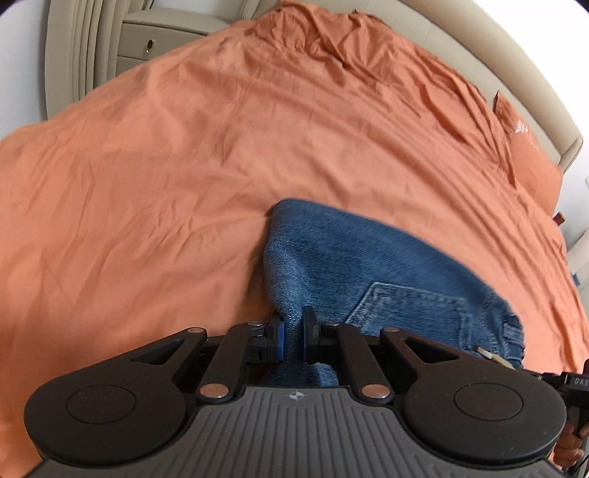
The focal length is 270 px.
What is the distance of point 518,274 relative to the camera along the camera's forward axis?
1.356 feet

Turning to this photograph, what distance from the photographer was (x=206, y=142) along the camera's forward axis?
0.732ft

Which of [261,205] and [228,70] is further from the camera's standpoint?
[228,70]

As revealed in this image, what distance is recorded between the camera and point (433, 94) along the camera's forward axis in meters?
0.664

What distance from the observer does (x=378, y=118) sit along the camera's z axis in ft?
1.389

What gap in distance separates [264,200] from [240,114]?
0.132m

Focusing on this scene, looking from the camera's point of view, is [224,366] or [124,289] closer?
[224,366]

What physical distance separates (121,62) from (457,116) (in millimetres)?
1270

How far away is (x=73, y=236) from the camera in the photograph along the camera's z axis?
0.129 m

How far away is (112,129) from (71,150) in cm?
4.2

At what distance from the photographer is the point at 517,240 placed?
1.613 feet

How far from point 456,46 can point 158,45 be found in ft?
3.935

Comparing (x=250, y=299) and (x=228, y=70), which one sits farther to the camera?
(x=228, y=70)

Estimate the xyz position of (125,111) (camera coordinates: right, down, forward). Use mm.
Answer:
(-158, -124, 193)

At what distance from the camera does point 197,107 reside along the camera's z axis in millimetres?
249

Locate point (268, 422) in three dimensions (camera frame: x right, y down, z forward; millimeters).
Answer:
(-6, 38, 49)

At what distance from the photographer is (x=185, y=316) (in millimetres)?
138
